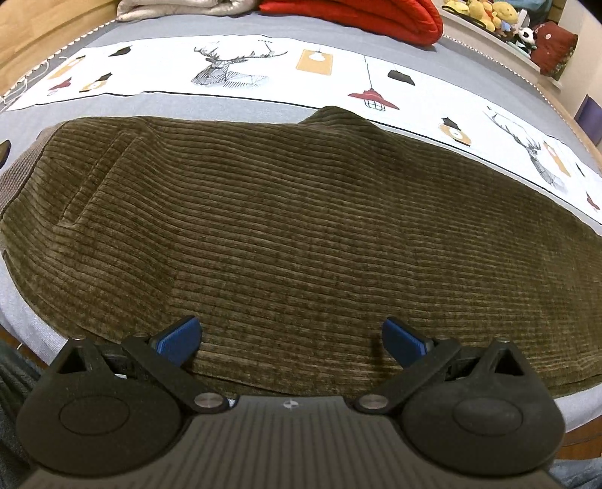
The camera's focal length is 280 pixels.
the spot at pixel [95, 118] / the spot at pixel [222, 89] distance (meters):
0.189
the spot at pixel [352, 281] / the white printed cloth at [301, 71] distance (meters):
0.375
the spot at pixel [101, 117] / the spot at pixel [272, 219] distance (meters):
0.207
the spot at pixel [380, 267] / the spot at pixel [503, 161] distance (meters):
0.348
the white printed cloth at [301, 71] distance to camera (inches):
15.4
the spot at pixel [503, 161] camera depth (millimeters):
341
